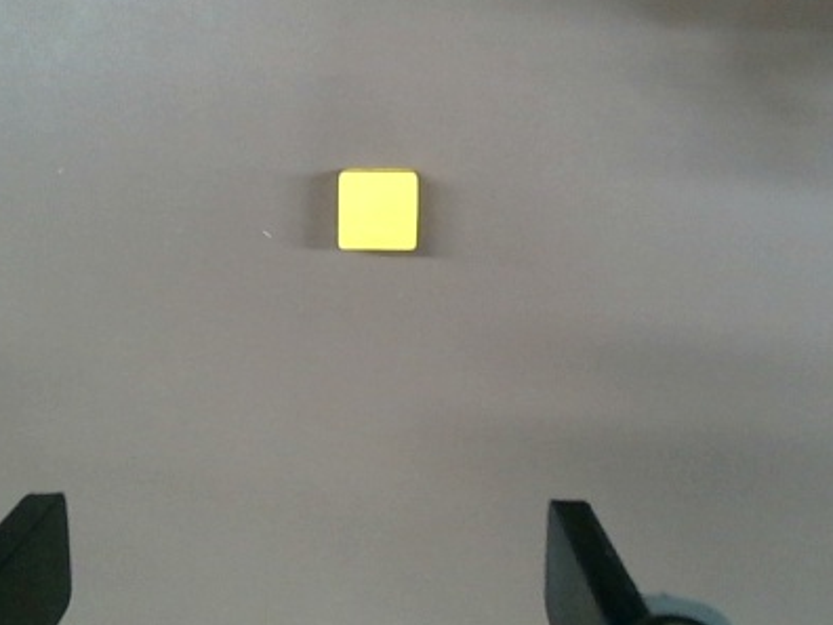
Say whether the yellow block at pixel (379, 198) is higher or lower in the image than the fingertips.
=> Higher
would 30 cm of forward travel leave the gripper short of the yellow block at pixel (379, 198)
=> Yes
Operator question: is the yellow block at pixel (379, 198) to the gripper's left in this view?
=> No
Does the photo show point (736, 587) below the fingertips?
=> Yes
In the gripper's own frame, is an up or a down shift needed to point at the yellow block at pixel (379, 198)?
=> Up
